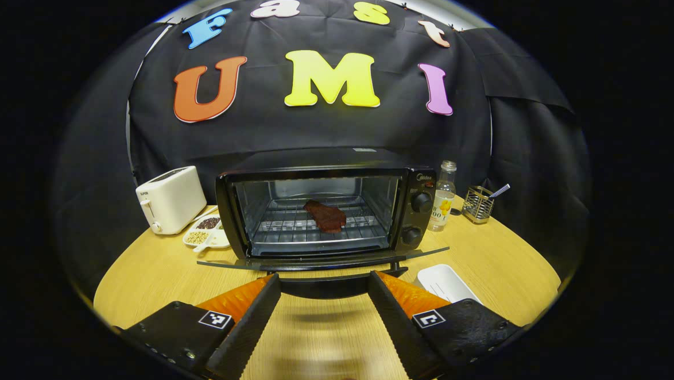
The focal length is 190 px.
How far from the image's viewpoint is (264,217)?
35.1 cm

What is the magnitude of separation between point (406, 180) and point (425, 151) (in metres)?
0.498

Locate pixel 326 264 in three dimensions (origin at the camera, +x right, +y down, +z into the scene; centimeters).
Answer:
(-1.6, 13.7, 27.4)

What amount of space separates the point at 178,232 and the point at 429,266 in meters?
0.579

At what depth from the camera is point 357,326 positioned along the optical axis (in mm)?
174

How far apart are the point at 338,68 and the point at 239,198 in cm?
58.6

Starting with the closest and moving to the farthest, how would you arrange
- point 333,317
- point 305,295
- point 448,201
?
1. point 305,295
2. point 333,317
3. point 448,201

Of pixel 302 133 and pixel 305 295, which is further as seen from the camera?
pixel 302 133

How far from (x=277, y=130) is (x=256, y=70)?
0.276 meters

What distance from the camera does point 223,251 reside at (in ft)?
0.997

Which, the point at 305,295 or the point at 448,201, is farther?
the point at 448,201

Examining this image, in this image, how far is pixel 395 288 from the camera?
4.21 inches

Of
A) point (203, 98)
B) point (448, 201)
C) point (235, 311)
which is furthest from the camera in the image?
point (203, 98)

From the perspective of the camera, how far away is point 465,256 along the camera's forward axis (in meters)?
0.294

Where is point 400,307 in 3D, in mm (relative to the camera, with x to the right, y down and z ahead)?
(39, 76, 81)

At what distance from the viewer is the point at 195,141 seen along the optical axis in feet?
1.534

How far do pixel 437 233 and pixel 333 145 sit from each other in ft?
1.401

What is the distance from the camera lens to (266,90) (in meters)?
0.486

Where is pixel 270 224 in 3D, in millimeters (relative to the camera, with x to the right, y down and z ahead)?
(-129, 75, 331)

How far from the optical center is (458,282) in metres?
0.191

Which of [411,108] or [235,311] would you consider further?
[411,108]

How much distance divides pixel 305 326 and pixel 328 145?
545 millimetres

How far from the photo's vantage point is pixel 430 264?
0.287m
